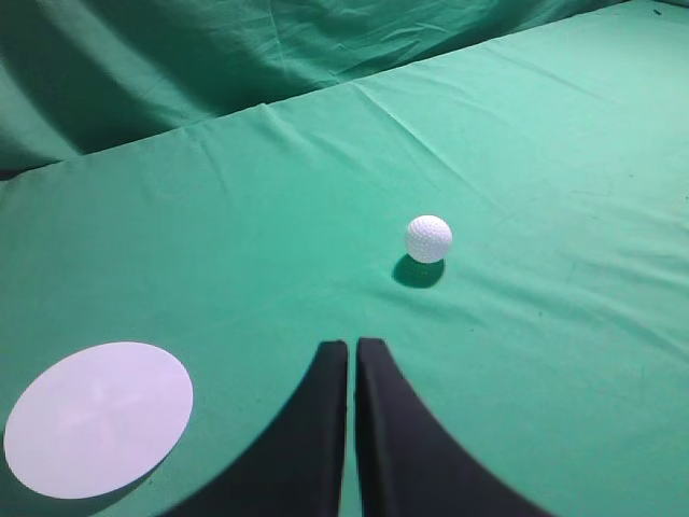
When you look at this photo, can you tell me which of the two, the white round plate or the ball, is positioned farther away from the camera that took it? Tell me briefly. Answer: Probably the ball.
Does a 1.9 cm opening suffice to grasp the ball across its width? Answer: No.
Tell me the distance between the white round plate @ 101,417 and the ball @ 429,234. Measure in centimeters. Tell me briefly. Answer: Roughly 27.3 cm.
